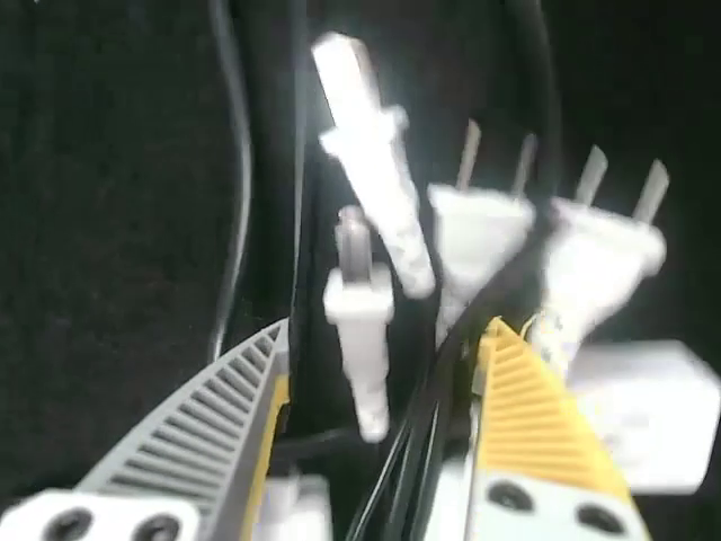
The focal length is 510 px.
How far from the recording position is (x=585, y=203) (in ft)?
0.395

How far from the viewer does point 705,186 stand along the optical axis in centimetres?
12.0

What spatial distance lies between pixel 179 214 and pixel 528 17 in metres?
0.088

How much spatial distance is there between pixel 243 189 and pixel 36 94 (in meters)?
0.049

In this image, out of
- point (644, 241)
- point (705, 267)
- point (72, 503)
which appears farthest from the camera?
point (705, 267)

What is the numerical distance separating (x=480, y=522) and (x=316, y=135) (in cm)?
8.2

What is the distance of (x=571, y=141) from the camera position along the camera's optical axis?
0.383 ft

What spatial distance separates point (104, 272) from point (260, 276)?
3.8cm

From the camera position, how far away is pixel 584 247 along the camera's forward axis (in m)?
0.109

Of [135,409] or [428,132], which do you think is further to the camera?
[135,409]

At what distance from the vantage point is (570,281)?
10.9 centimetres

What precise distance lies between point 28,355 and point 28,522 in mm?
79

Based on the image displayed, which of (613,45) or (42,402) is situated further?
(42,402)

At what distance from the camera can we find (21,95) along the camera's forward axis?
0.371 ft

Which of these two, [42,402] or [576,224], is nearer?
[576,224]

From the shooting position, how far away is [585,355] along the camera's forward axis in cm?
13.0

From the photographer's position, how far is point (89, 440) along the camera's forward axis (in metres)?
0.141

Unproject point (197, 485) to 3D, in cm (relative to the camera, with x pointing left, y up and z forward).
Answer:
(2.3, -3.4, 7.9)

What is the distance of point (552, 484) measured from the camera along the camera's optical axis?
0.075m

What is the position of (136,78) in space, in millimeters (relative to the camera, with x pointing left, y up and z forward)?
(46, 40, 112)

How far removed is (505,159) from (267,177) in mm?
54

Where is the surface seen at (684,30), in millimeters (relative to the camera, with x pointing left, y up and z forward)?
(-72, 50, 109)

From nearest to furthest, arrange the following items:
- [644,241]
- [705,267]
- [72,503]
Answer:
1. [72,503]
2. [644,241]
3. [705,267]
